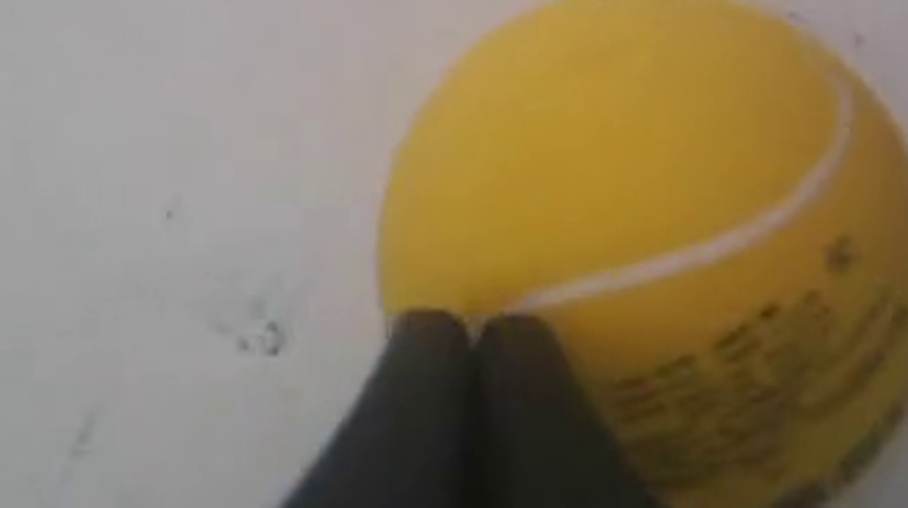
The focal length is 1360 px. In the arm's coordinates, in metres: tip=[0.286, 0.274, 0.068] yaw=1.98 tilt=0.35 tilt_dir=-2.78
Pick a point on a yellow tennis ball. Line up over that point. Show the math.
Yellow tennis ball: at (673, 204)
Going straight down, the gripper lands at: (455, 310)
Offset right in the picture ≈ 0.020 m
Offset up in the picture ≈ 0.018 m
Picture right, in the arm's axes = (cos(yaw), sin(yaw)) = (cos(1.98), sin(1.98)) = (-0.398, 0.917)
Picture up, in the arm's axes = (-sin(yaw), cos(yaw)) = (-0.917, -0.398)
Move = offset right × picture right + offset up × picture up = 0.020 × (-0.398, 0.917) + 0.018 × (-0.917, -0.398) = (-0.024, 0.011) m
Goal = tip + move = (0.286, 0.274) + (-0.024, 0.011) = (0.262, 0.285) m
Distance to move = √((-0.024)² + 0.011²) = 0.026 m
Lined up before the move (within 0.02 m)? 0.026 ≥ 0.02, so no
